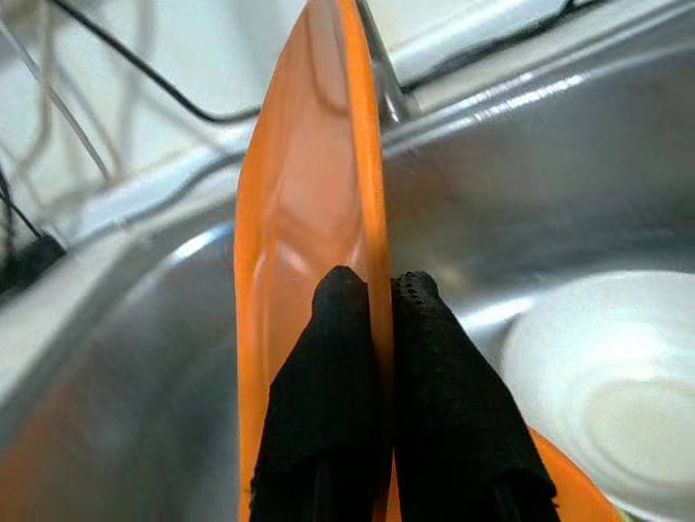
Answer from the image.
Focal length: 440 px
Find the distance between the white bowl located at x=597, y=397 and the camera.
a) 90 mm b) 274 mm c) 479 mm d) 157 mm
b) 274 mm
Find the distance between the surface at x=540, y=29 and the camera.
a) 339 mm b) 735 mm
a) 339 mm
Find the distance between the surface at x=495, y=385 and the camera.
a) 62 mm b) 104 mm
a) 62 mm
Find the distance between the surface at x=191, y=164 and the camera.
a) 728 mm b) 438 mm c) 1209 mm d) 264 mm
b) 438 mm
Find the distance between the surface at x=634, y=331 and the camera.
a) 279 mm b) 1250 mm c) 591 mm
a) 279 mm
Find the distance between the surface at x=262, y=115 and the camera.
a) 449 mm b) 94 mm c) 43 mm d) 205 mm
d) 205 mm
